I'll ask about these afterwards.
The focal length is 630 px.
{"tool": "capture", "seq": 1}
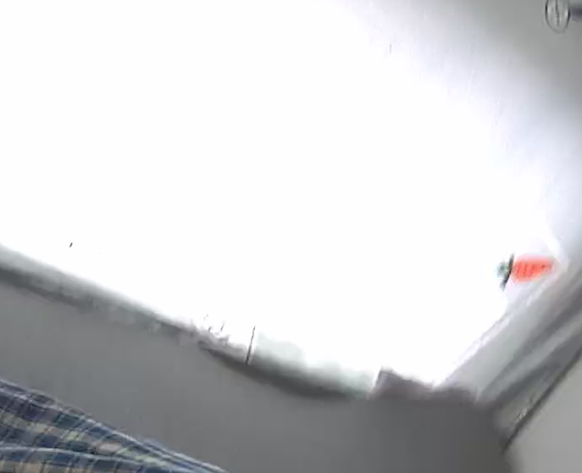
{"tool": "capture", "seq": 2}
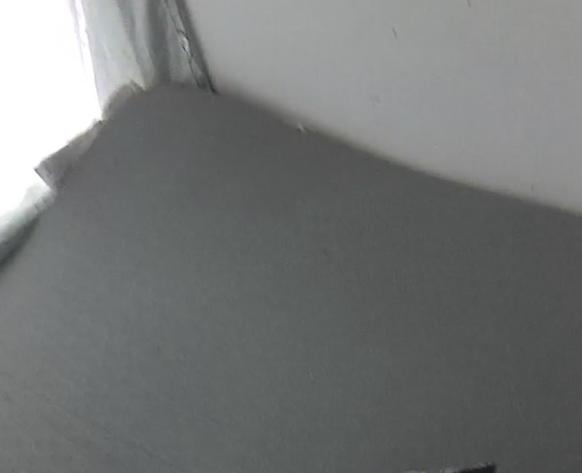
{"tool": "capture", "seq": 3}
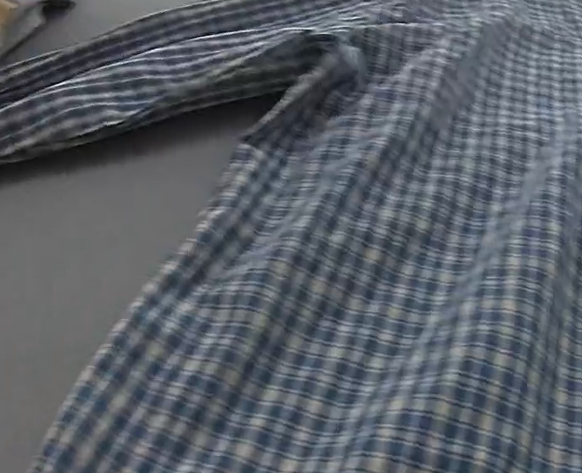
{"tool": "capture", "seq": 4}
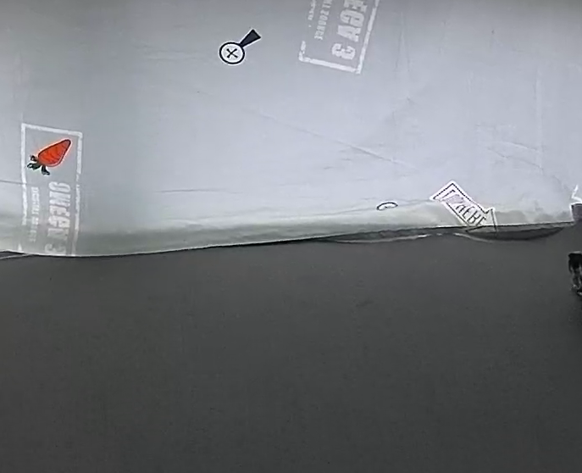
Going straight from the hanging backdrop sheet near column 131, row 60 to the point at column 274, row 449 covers 48.0 centimetres.
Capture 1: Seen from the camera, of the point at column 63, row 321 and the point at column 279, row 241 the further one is the point at column 279, row 241.
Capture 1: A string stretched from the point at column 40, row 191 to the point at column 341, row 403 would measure 34.6 centimetres.
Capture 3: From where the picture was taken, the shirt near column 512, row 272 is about 25.1 centimetres away.
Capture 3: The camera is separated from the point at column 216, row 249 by 27.7 centimetres.
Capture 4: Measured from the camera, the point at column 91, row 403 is 55.8 centimetres away.
